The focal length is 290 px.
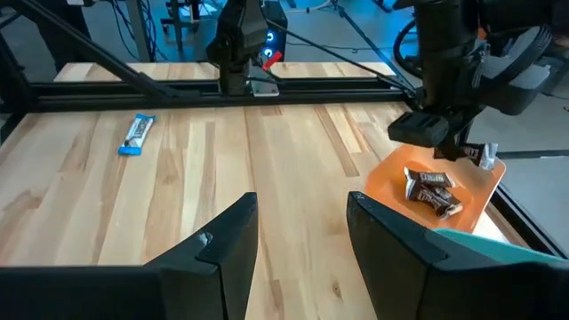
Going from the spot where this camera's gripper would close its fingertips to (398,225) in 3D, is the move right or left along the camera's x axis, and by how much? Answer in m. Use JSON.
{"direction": "right", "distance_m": 0.020}

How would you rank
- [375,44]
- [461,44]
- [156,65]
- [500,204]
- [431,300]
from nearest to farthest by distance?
[431,300] < [461,44] < [500,204] < [156,65] < [375,44]

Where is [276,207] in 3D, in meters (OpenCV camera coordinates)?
(-0.007, 0.068, 0.393)

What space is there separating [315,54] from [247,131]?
2451 mm

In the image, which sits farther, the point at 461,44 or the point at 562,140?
the point at 562,140

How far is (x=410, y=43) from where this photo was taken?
3.005 metres

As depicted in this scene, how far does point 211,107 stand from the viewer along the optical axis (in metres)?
0.550

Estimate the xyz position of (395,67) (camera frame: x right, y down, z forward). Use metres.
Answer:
(1.075, -0.862, 2.748)

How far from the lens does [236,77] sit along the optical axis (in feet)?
1.726

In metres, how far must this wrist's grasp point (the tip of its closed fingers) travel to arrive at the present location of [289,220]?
0.277

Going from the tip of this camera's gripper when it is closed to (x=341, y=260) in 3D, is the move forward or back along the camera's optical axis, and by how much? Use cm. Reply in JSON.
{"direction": "forward", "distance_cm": 23.5}

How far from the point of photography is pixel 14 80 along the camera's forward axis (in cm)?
45.5

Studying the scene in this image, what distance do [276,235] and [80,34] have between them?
0.415 meters

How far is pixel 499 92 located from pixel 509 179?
1.900 metres

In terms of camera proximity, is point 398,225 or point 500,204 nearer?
point 398,225

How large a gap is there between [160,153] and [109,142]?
0.284 feet

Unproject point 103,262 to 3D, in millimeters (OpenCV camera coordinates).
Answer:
(-198, 116, 317)

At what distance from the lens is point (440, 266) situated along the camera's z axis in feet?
0.187

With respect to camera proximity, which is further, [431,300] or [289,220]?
[289,220]

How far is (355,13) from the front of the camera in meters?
3.747

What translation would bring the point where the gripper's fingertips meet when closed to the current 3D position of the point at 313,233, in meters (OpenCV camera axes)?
(0.029, 0.078, 0.259)

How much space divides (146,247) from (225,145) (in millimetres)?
198

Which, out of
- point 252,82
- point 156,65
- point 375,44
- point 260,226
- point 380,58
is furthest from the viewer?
point 375,44

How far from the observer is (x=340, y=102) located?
1.965 feet

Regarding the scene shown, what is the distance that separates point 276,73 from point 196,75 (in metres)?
0.178

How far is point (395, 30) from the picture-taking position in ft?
11.083

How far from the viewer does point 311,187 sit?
425mm
